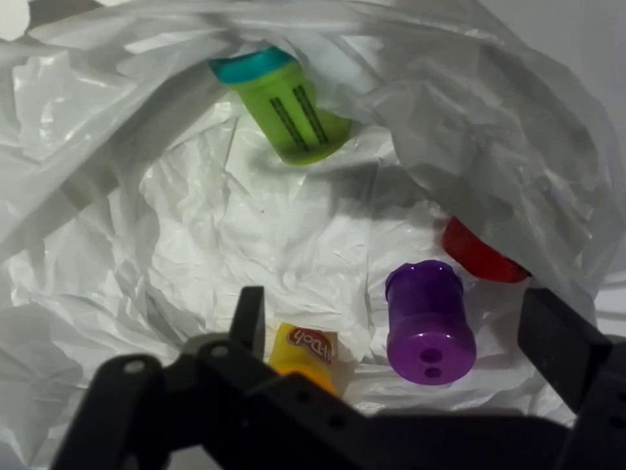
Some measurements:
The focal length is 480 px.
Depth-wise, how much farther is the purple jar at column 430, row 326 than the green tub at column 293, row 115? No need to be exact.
5 cm
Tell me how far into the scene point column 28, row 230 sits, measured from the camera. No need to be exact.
25 cm
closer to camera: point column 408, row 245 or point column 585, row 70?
point column 585, row 70
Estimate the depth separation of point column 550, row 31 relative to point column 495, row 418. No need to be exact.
11 cm
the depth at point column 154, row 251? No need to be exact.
30 cm
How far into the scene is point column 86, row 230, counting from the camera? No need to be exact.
25 cm
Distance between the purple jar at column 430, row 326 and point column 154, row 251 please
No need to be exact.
17 cm
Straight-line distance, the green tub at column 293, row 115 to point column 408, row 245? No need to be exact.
11 cm
